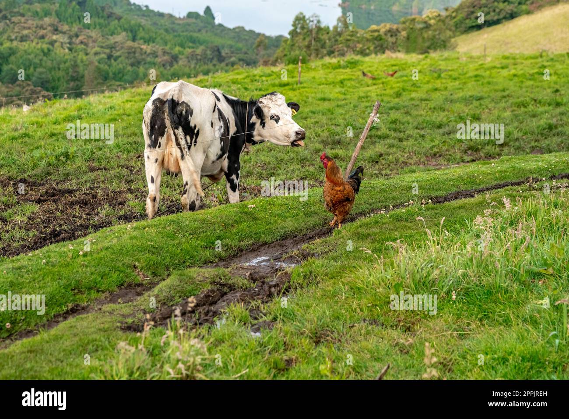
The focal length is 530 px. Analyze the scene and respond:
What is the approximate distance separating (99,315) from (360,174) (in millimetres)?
6272

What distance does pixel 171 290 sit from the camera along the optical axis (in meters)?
7.00

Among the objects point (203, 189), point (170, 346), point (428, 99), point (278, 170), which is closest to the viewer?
point (170, 346)

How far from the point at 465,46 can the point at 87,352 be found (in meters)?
58.8

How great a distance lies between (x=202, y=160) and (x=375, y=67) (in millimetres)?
21958

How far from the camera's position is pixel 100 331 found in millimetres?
5863

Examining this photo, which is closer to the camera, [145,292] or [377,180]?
[145,292]

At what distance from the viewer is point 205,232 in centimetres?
937

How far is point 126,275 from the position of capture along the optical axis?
7699mm

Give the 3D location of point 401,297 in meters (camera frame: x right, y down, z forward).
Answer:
(1.41, 1.06, 6.44)

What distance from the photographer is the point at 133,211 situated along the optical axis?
38.7 feet

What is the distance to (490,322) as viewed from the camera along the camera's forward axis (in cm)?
605

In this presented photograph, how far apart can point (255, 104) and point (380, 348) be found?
23.7 feet

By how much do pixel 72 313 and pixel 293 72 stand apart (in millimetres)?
22920

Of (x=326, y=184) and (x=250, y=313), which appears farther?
(x=326, y=184)

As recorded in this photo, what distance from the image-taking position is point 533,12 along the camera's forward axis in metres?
63.5

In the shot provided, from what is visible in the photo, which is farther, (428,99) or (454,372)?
(428,99)

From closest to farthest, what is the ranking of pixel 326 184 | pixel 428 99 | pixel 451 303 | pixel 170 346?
pixel 170 346
pixel 451 303
pixel 326 184
pixel 428 99

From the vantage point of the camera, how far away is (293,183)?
14.4m

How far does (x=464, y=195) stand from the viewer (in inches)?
496

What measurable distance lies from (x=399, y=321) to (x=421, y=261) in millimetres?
1011

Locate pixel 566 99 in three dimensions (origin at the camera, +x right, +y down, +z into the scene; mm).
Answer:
(11668, -4535, 22031)

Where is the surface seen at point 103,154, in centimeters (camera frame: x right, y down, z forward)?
(-525, -160, 1548)
